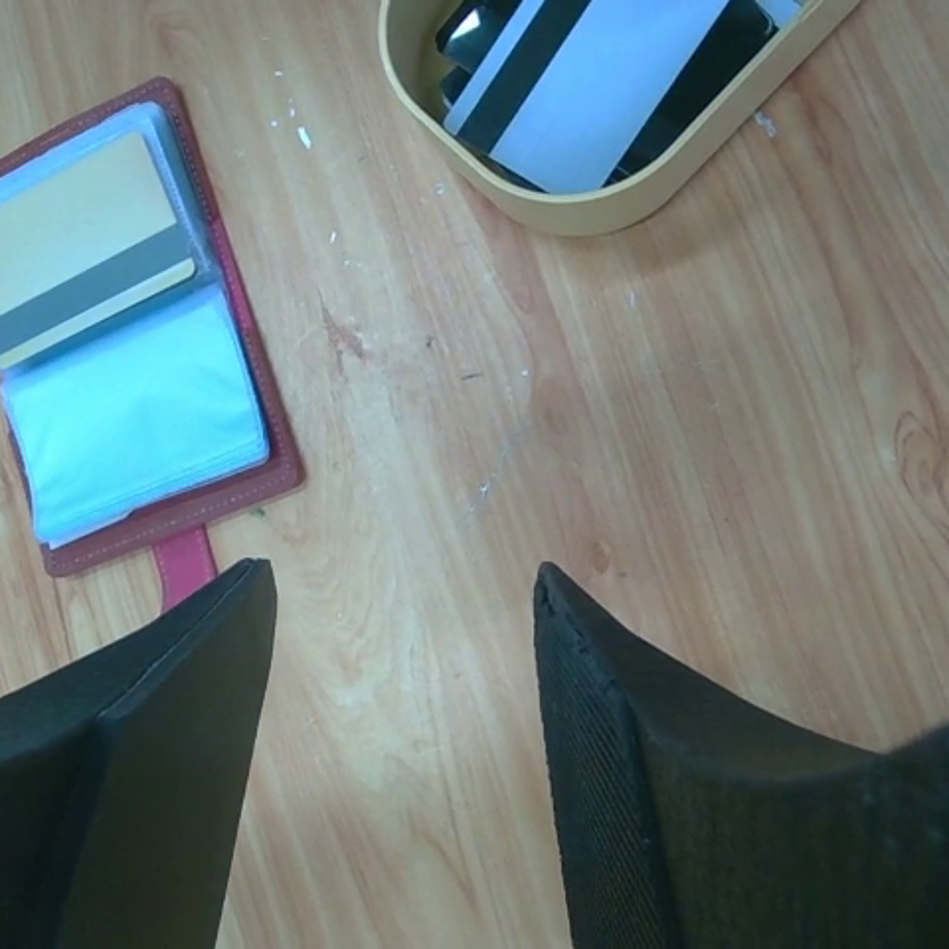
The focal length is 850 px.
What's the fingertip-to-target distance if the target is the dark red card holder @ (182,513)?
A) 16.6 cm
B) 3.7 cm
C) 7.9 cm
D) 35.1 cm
A)
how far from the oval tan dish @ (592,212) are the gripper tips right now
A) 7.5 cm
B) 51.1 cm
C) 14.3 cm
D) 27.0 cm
C)
